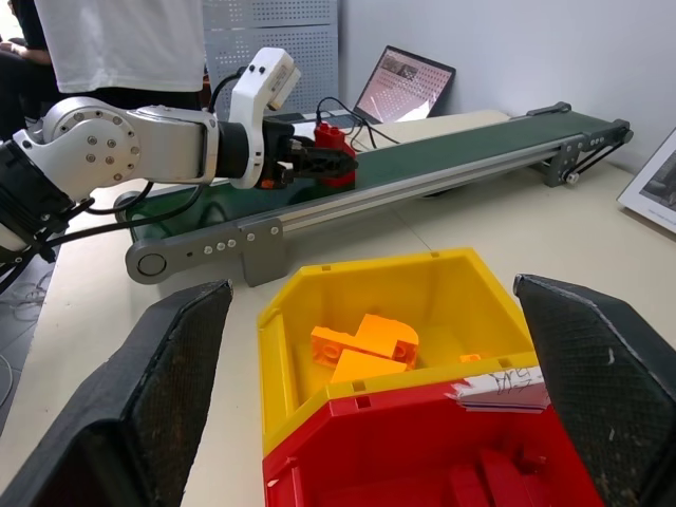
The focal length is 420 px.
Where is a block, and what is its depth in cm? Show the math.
Pixel: (376, 327)
Edges: (362, 322), (416, 351)
Apparent size = √((416 − 362)² + (351 − 322)²) = 61 px
Physical size ≈ 4.5 cm
Distance from the camera = focal length × physical size / apparent size = 420 × 4.5 / 61 = 31.0 cm
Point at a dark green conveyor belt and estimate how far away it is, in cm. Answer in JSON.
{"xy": [222, 203], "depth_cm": 40.6}
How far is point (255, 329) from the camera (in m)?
0.371
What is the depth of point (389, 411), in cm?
20.8
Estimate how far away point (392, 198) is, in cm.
45.7
